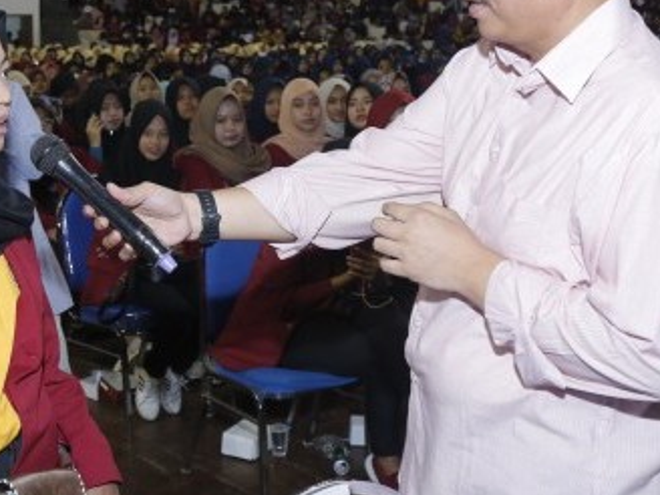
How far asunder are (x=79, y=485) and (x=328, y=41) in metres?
19.2

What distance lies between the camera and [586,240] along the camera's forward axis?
1.57m

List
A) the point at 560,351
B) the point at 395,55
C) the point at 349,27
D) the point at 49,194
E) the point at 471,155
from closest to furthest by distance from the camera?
the point at 560,351 → the point at 471,155 → the point at 49,194 → the point at 395,55 → the point at 349,27

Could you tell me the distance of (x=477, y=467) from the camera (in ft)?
5.62

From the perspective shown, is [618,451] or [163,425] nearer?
[618,451]

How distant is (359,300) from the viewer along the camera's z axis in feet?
15.0

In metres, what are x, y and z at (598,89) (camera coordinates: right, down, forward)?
(0.36, -0.21, 1.60)

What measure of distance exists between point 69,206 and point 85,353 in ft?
4.01

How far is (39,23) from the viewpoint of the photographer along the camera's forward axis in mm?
23283

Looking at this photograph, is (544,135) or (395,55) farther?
(395,55)

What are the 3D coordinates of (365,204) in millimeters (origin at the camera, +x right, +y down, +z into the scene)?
(62, -79, 2142)

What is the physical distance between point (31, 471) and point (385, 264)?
2.61 feet

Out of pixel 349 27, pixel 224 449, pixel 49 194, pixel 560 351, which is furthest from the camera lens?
pixel 349 27

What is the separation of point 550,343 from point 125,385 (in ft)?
11.2

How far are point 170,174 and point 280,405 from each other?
1.41m

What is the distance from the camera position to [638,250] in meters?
1.49

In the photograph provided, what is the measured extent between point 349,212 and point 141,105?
411cm

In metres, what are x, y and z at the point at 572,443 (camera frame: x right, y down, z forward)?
(0.32, 0.26, 1.64)

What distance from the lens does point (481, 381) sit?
1.69 metres

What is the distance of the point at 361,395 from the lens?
5.39m

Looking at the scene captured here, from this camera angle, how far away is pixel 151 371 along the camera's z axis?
5050 mm

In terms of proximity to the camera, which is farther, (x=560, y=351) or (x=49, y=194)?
(x=49, y=194)

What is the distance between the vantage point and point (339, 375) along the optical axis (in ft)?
13.4
